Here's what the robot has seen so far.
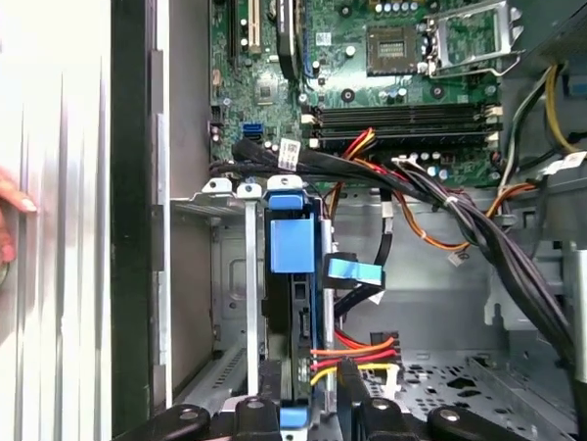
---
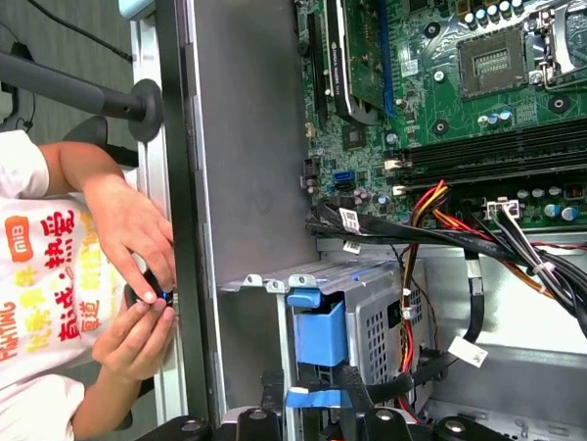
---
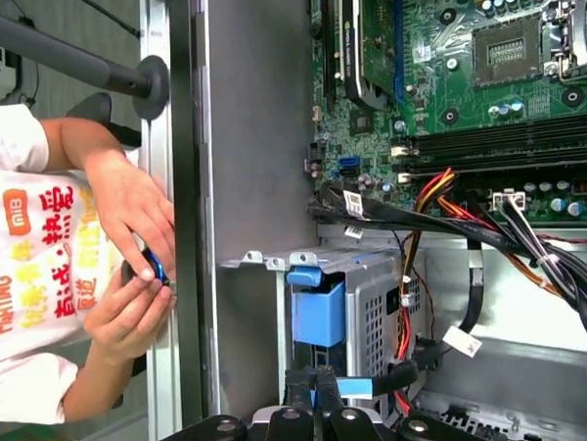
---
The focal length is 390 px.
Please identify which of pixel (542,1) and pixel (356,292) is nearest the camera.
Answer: pixel (356,292)
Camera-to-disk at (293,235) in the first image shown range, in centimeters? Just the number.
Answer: 19.2
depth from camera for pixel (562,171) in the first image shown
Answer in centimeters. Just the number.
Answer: 24.3
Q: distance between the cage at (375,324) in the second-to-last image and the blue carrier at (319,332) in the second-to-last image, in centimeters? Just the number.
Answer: 4.4
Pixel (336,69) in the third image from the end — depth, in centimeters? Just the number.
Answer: 33.4
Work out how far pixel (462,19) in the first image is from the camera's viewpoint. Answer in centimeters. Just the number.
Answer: 32.5
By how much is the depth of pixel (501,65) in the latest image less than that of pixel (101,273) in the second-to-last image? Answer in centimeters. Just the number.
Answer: 41.7
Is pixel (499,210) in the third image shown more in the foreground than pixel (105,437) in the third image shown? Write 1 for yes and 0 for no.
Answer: 1
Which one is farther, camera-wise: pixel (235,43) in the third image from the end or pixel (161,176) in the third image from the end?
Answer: pixel (235,43) in the third image from the end
